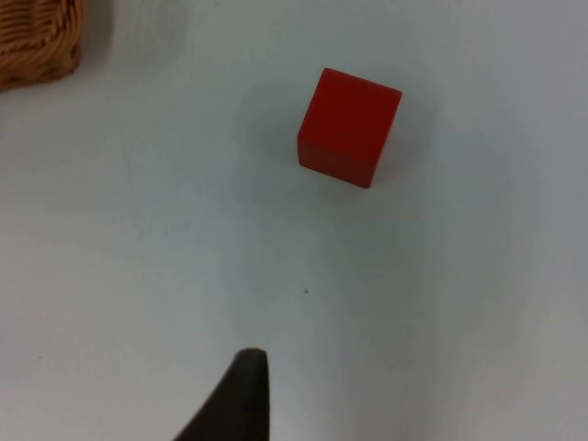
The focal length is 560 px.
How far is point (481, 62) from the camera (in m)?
0.389
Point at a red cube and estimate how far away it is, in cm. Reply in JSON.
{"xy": [349, 127], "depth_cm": 32.8}
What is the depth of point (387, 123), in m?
0.327
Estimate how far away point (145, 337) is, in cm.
35.0
